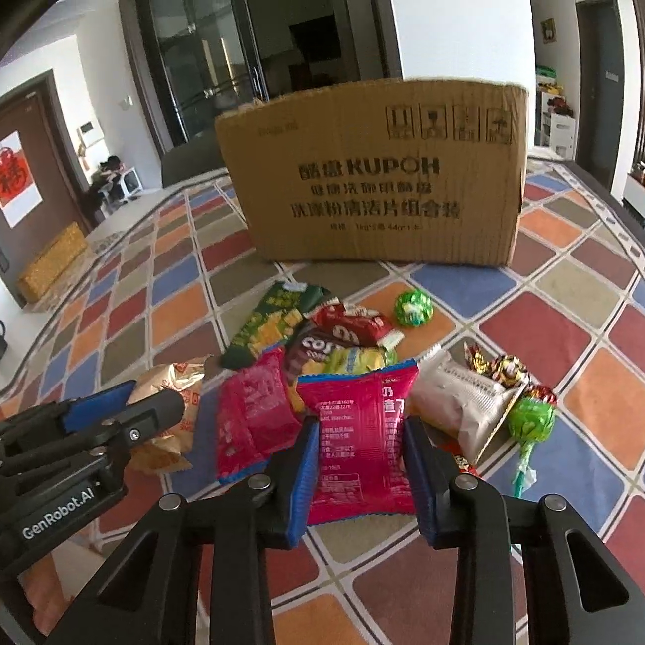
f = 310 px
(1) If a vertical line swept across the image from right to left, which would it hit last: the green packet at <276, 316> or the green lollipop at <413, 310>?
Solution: the green packet
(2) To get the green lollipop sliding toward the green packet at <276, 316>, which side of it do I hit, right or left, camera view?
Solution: right
